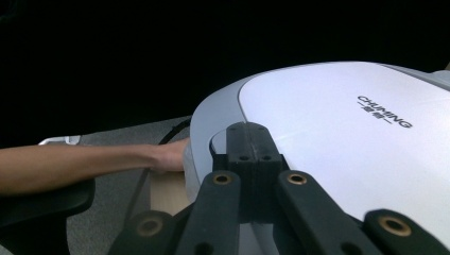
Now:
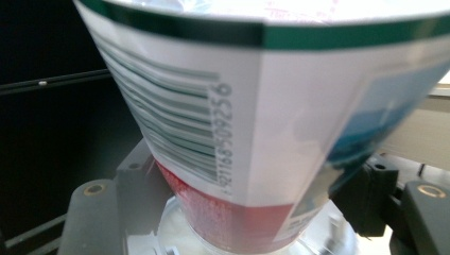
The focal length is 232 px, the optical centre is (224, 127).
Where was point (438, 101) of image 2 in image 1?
out of view
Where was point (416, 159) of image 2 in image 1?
out of view
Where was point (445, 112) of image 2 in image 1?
out of view
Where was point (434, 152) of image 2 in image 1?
out of view
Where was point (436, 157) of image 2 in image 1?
out of view
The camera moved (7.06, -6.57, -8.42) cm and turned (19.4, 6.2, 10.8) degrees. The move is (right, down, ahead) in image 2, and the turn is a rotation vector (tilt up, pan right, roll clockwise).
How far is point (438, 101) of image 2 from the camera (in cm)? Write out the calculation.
In image 1: out of view, so can't triangulate
Depth by eye: about 134.5 cm
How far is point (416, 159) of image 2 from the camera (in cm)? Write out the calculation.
In image 1: out of view, so can't triangulate
Depth by eye: about 152.2 cm
